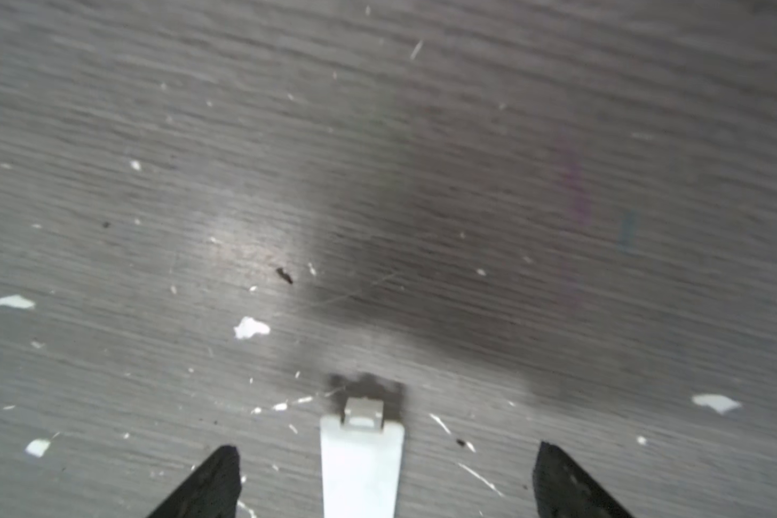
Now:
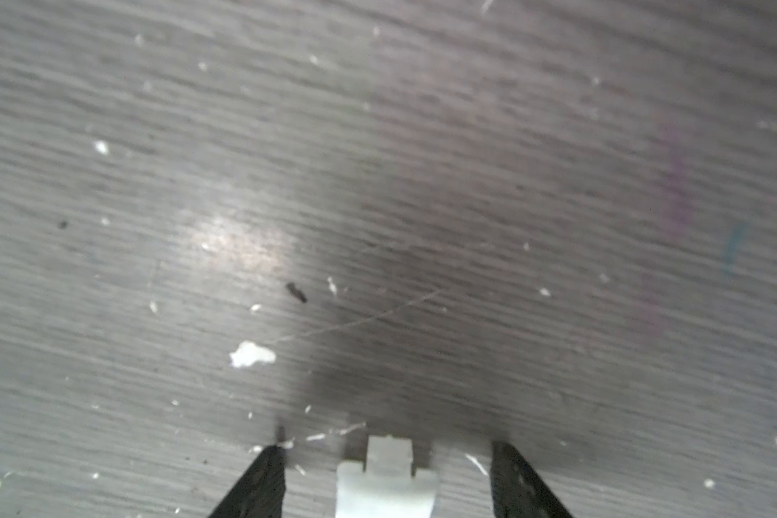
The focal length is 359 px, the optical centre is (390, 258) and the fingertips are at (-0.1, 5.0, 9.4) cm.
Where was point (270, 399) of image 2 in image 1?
[266, 366]
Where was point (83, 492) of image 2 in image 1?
[116, 450]
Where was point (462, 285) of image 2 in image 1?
[414, 267]
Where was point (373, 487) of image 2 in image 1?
[350, 443]
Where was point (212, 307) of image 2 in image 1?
[219, 288]
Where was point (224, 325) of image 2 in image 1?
[229, 304]
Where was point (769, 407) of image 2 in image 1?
[681, 370]
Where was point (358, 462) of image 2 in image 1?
[337, 418]
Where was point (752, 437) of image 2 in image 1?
[672, 396]
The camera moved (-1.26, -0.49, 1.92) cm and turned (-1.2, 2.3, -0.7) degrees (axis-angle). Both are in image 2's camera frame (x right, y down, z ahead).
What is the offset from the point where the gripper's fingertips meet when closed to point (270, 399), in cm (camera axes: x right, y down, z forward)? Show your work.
In image 1: (266, 366)
Lens distortion: small
Without the rotation = (266, 366) rotated by (1.2, -2.3, 0.7) degrees = (249, 358)
Parallax in y = 358 - 399 = -41 px
Pixels from centre = 358 - 258 = 100 px
Depth = (focal length * move down - pixels from centre * move ahead) / parallax = (359 * (-0.49) - 100 * 1.92) / (-41) = (-175.91 - 192) / (-41) = -367.91 / (-41) = 9.0 cm
Right of the camera: about -3.0 cm
Down from the camera: about 3.3 cm
Offset = (right, down, depth) - fingertips = (-3.0, 3.3, 9.0) - (-0.1, 5.0, 9.4) = (-2.9, -1.7, -0.4) cm
Between the fingers? maybe
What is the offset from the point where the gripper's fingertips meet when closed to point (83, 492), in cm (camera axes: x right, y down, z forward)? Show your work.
In image 1: (116, 450)
Lens distortion: small
Without the rotation = (116, 450) rotated by (1.2, -2.3, 0.7) degrees = (93, 443)
Parallax in y = 443 - 492 = -49 px
Pixels from centre = 443 - 258 = 185 px
Depth = (focal length * move down - pixels from centre * move ahead) / parallax = (359 * (-0.49) - 185 * 1.92) / (-49) = (-175.91 - 355.2) / (-49) = -531.11 / (-49) = 10.8 cm
Right of the camera: about -9.2 cm
Down from the camera: about 6.6 cm
Offset = (right, down, depth) - fingertips = (-9.2, 6.6, 10.8) - (-0.1, 5.0, 9.4) = (-9.1, 1.6, 1.4) cm
Between the fingers? no
